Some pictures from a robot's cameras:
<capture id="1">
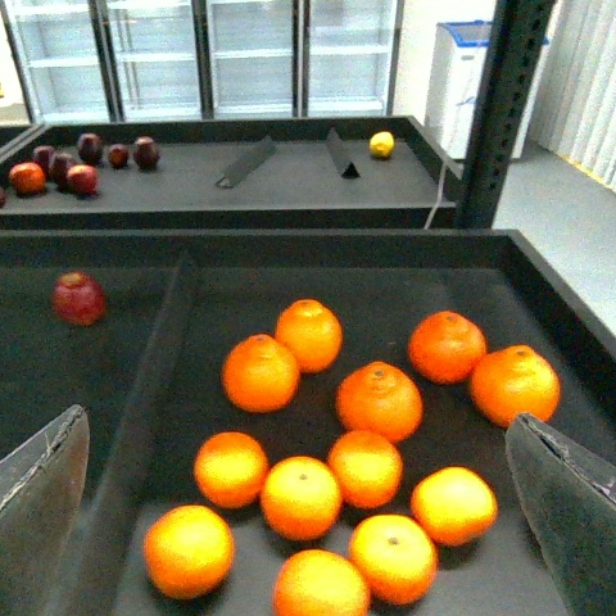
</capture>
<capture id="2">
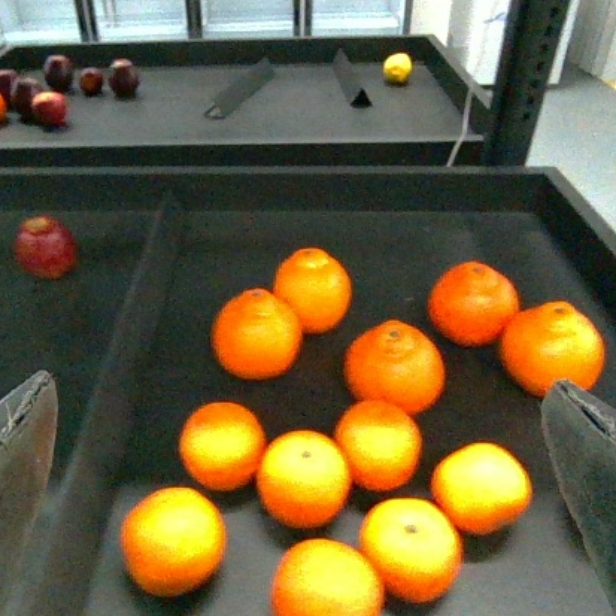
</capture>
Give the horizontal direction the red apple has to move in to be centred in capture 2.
right

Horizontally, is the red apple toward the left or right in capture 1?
left

